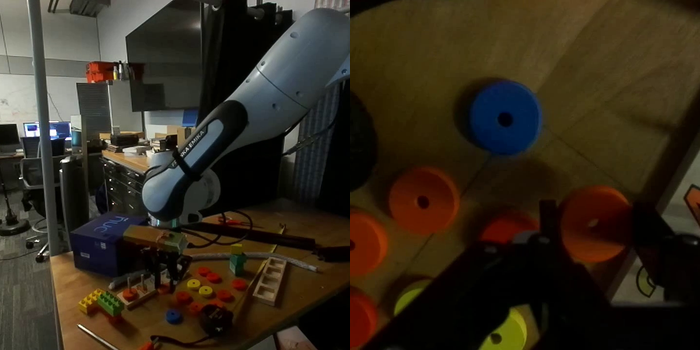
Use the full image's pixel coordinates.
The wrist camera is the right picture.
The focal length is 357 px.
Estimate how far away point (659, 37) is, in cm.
18.4
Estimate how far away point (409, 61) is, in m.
0.184
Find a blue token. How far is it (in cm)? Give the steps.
Position in the image: (505, 136)
Endpoints: (472, 98), (537, 139)
Size in the image = √((537 - 472)² + (139 - 98)²) = 77 px
Real size ≈ 3.9 cm
Depth = focal length × real size / size in the image = 357 × 3.9 / 77 = 18.1 cm
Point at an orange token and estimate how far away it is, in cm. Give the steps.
Position in the image: (591, 240)
Endpoints: (595, 263), (596, 186)
Size in the image = √((596 - 595)² + (263 - 186)²) = 77 px
Real size ≈ 3.6 cm
Depth = focal length × real size / size in the image = 357 × 3.6 / 77 = 16.7 cm
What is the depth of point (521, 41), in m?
0.183
